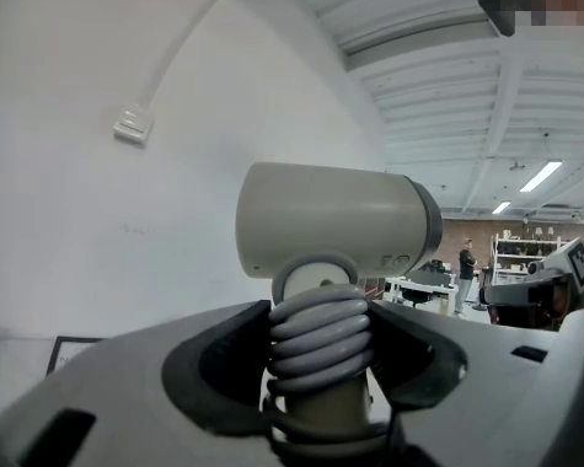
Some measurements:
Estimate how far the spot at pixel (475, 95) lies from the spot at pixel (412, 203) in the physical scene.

About 2251 millimeters

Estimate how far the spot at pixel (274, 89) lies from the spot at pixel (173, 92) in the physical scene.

About 437 millimeters

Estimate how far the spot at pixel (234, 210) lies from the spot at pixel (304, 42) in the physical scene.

About 1046 millimeters

